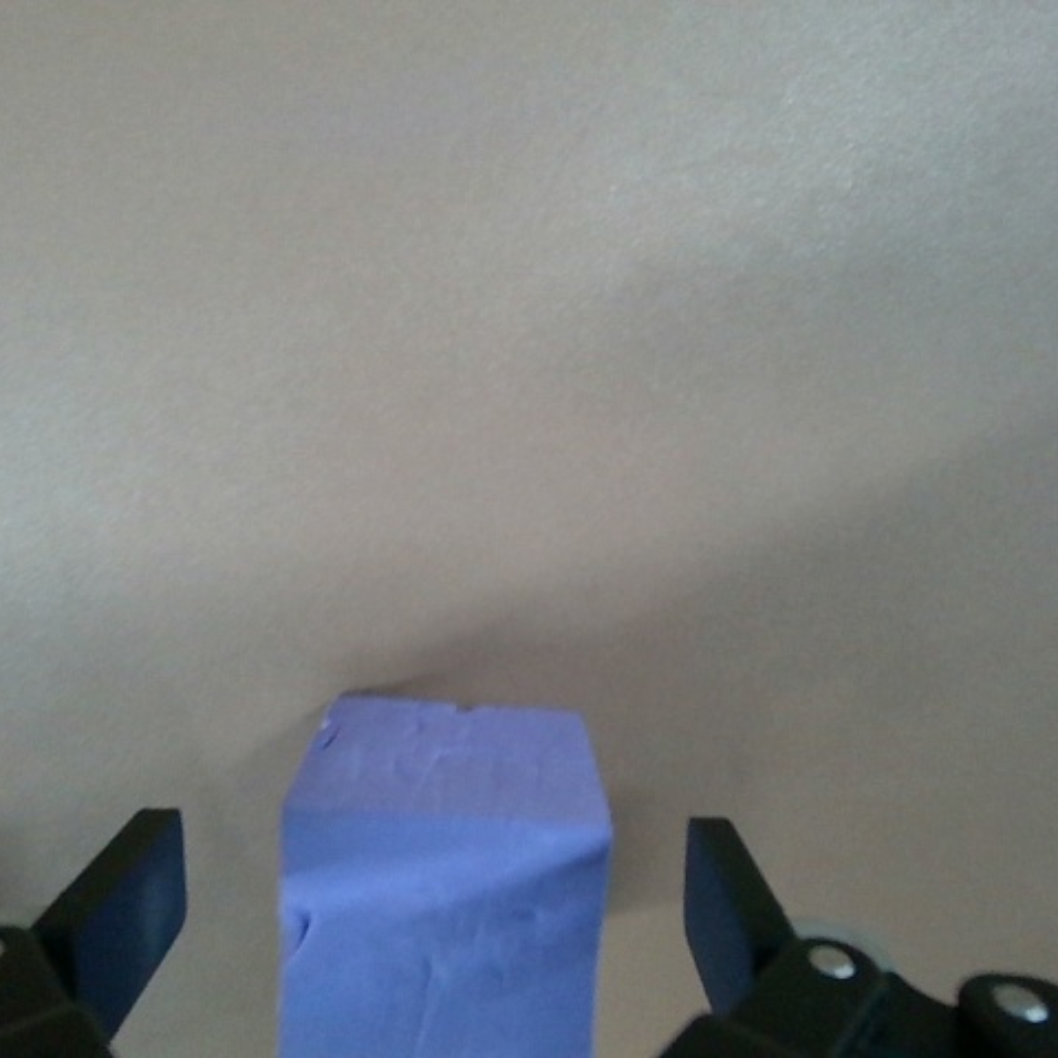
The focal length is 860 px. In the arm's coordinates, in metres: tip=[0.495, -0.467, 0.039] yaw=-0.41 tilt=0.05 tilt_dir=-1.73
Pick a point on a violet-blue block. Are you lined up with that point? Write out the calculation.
Violet-blue block: at (446, 827)
Spot straight below the gripper: (436, 861)
Offset right in the picture ~ 0.003 m
Offset up in the picture ~ 0.016 m
Picture right, in the arm's axes = (cos(yaw), sin(yaw)) = (cos(-0.41), sin(-0.41)) = (0.917, -0.399)
Picture up, in the arm's axes = (-sin(yaw), cos(yaw)) = (0.399, 0.917)
Move = offset right * picture right + offset up * picture up = 0.003 * (0.917, -0.399) + 0.016 * (0.399, 0.917) = (0.009, 0.013) m
New position = tip + move = (0.495, -0.467) + (0.009, 0.013) = (0.504, -0.454) m
Distance to move = sqrt(0.009**2 + 0.013**2) = 0.016 m
Lined up (within 0.02 m)? 0.016 < 0.02, so yes
